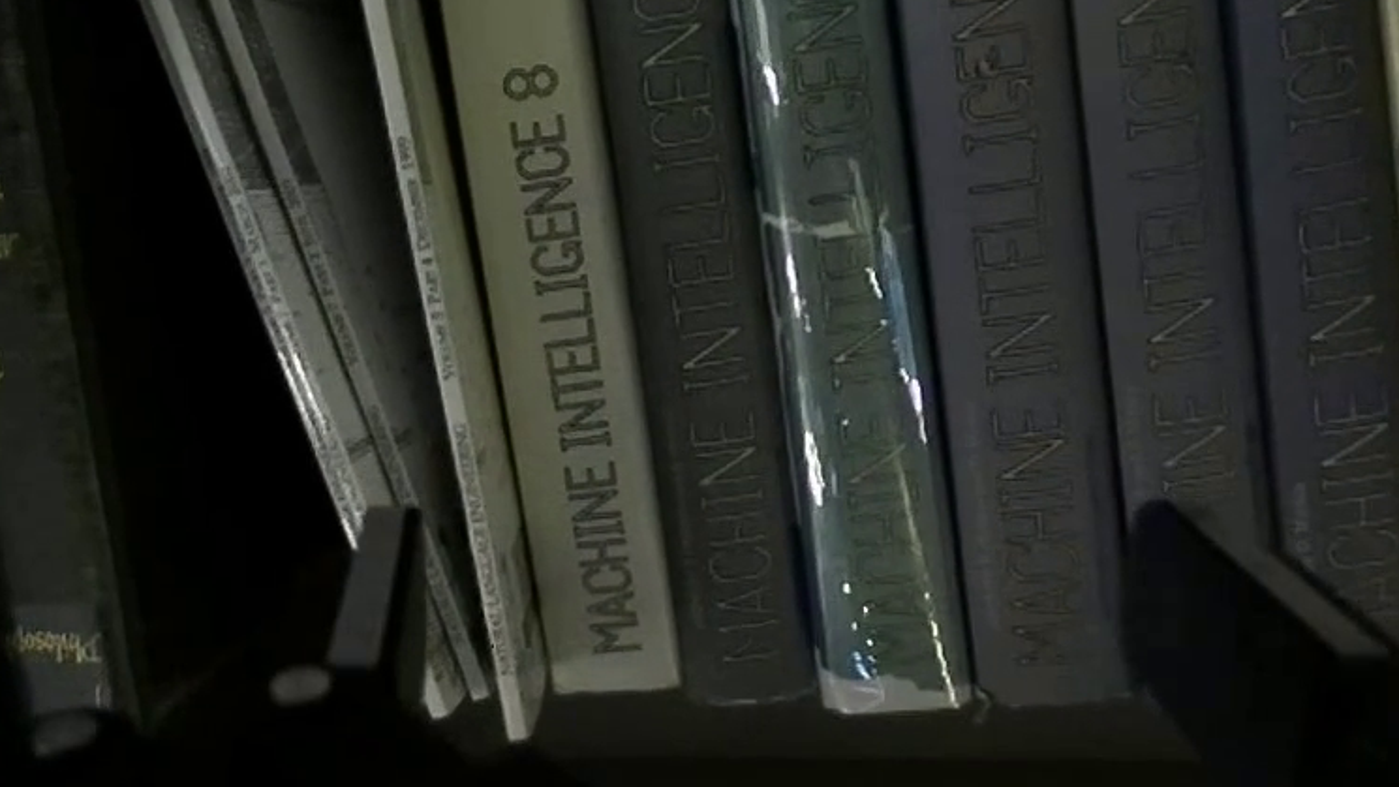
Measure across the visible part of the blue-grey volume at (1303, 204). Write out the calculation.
Physical size ~ 3.7 cm
Endpoints: (1246, 210), (1396, 195)
Size in the image = sqrt((1396 - 1246)**2 + (210 - 195)**2) = 151 px
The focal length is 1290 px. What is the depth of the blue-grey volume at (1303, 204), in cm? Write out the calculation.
Distance = focal length * physical size / size in the image = 1290 * 3.7 / 151 = 31.6 cm
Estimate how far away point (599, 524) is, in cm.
38.6
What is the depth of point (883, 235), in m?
0.352
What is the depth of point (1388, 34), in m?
0.330
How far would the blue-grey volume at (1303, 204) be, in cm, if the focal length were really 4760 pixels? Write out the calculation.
Distance = focal length * physical size / size in the image = 4760 * 3.7 / 151 = 116.6 cm
